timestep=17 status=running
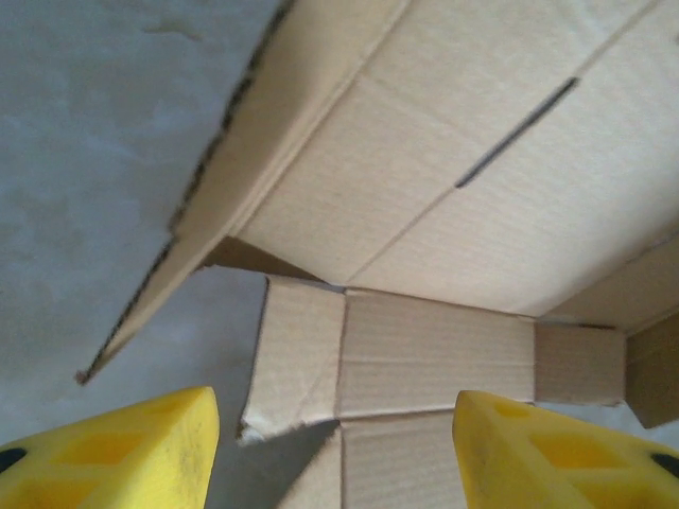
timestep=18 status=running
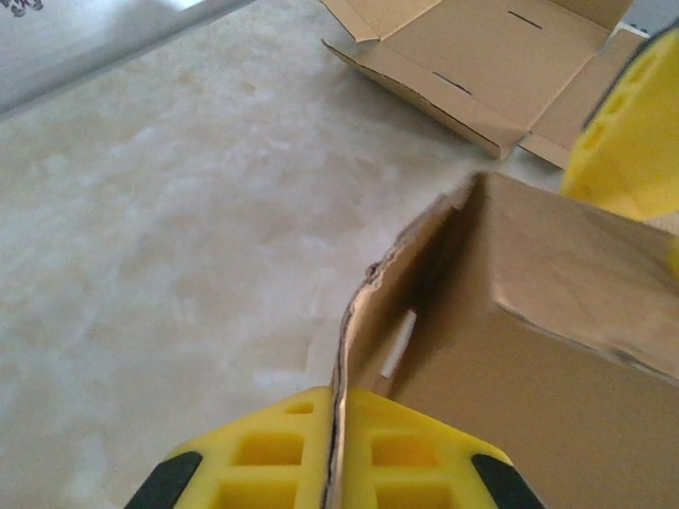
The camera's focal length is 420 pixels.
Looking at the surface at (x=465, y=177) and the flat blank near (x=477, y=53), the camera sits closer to the surface at (x=465, y=177).
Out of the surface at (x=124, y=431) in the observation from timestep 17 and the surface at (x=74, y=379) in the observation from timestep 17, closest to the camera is the surface at (x=124, y=431) in the observation from timestep 17.
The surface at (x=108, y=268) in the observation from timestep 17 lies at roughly 7.0 inches from the camera.
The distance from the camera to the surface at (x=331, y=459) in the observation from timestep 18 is 2.5 inches.
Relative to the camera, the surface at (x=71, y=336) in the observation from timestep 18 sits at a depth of 8.4 inches.
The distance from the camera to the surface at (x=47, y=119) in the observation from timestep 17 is 7.2 inches.
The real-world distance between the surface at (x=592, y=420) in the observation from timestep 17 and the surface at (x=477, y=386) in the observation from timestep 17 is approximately 4.1 inches.
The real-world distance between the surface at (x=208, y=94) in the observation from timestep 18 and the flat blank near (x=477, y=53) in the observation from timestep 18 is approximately 9.5 inches.
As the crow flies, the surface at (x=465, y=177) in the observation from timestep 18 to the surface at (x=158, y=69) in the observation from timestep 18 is 9.7 inches.
